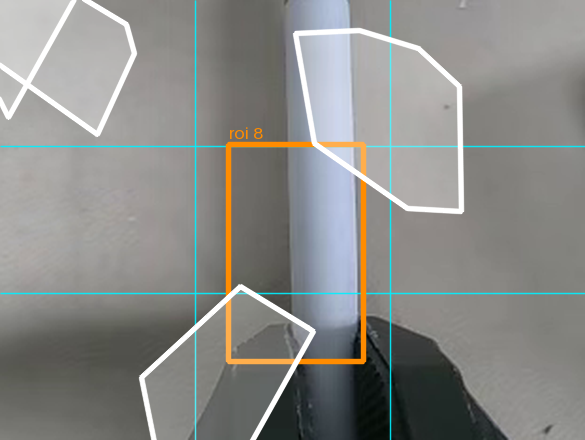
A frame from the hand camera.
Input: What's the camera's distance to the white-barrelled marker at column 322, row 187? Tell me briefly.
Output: It's 3.9 inches away.
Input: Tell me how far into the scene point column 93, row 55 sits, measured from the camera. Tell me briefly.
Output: Roughly 4.6 inches.
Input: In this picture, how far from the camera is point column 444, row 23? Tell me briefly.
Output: Roughly 4.8 inches from the viewpoint.
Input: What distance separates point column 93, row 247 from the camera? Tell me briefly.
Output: The camera is 4.2 inches from point column 93, row 247.
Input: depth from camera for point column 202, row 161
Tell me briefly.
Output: The camera is 4.4 inches from point column 202, row 161.
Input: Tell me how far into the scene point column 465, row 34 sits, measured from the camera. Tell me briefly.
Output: Its depth is about 4.8 inches.
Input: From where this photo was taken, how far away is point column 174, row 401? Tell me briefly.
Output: Around 3.9 inches.
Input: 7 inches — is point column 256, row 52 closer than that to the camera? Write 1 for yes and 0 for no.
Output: 1
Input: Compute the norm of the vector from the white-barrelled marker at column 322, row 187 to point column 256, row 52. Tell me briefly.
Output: Straight line: 1.2 inches.
